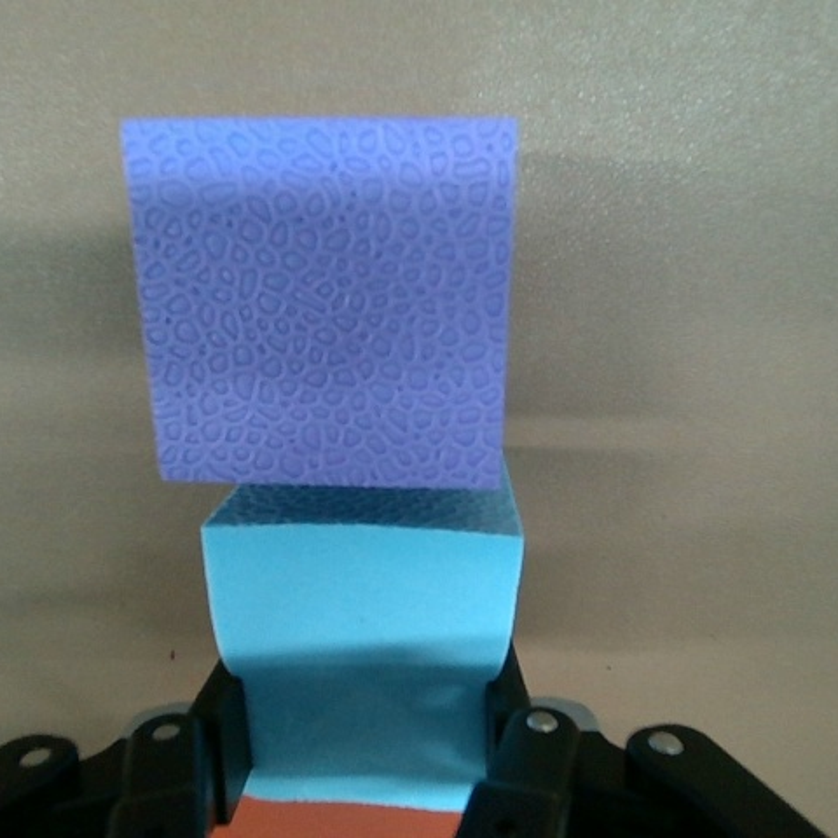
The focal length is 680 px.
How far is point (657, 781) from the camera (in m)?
0.10
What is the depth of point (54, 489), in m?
0.19
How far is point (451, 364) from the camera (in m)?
0.10
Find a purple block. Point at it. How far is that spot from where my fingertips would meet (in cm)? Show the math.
Where the fingertips would meet: at (371, 667), depth ~ 16.4 cm
Purple block: at (325, 257), depth ~ 10.0 cm
Forward = object depth - fingertip depth = 10.0 - 16.4 = -6.4 cm
Right of the fingertips ~ -0.3 cm
Down from the fingertips ~ -8.4 cm
Distance = sqrt(forward**2 + right**2 + down**2) = sqrt((-6.4)**2 + (-0.3)**2 + (-8.4)**2) = 10.6 cm
